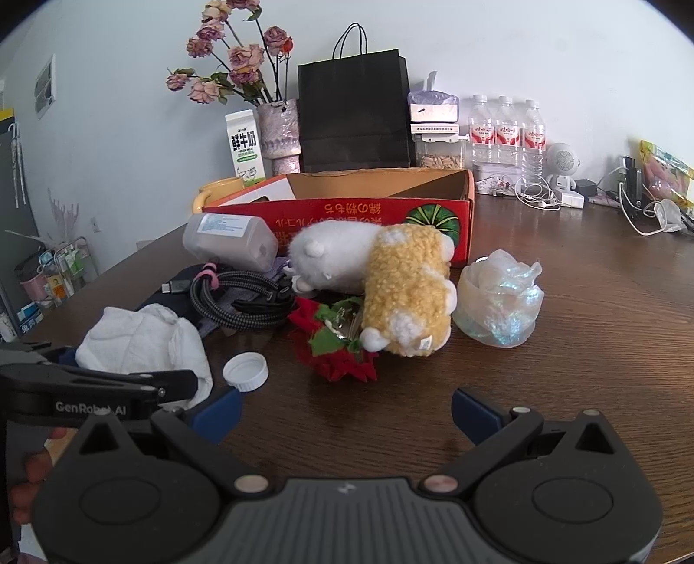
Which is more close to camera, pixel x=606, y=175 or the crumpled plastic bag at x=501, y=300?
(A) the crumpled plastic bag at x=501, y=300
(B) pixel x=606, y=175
A
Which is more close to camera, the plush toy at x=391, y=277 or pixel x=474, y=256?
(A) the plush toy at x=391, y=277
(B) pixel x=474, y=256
A
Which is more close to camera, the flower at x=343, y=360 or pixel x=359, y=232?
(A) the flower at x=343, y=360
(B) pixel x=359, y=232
A
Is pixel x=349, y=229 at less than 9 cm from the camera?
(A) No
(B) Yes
A
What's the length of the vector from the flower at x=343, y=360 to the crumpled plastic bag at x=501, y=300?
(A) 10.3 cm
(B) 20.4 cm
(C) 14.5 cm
A
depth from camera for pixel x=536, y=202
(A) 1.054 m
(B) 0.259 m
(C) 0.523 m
C
